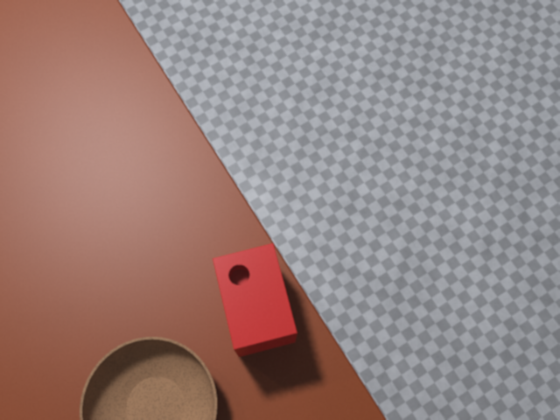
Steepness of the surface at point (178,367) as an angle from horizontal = 31 deg
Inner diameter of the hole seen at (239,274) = 0.8 in
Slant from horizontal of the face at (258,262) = 0 deg
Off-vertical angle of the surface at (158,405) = 90 deg
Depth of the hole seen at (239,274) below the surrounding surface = 0.8 in
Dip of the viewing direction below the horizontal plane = 73 deg
